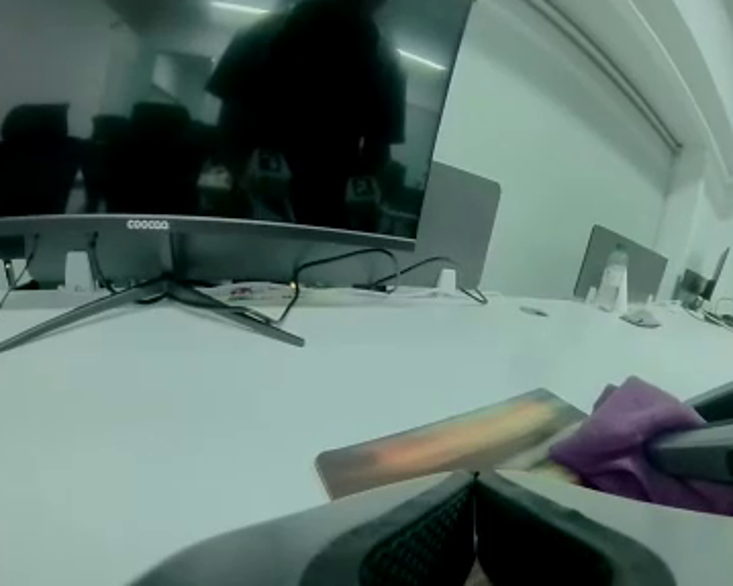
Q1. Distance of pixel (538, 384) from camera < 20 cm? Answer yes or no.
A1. no

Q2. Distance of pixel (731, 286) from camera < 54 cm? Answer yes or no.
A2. no

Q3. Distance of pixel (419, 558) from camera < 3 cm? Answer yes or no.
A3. no

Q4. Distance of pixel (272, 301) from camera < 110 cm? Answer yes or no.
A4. yes

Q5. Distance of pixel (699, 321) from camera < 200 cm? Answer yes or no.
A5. yes

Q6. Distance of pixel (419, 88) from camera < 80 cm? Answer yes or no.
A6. yes

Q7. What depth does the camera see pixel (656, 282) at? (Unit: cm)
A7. 99.5 cm

